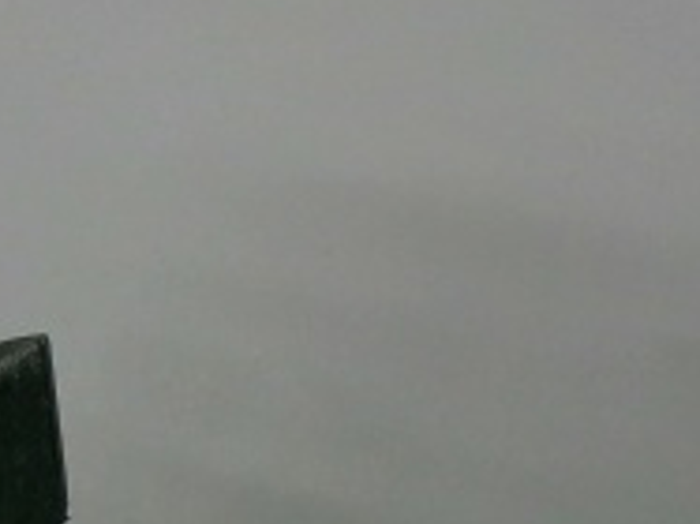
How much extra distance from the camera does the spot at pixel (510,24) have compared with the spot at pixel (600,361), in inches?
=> 2.4 inches
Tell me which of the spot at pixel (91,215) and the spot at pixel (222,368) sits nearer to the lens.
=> the spot at pixel (222,368)
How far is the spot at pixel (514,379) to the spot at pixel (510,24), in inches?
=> 3.9 inches
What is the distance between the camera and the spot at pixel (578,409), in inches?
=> 5.1 inches
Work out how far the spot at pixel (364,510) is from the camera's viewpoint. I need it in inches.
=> 4.7 inches
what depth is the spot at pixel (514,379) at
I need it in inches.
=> 5.2 inches
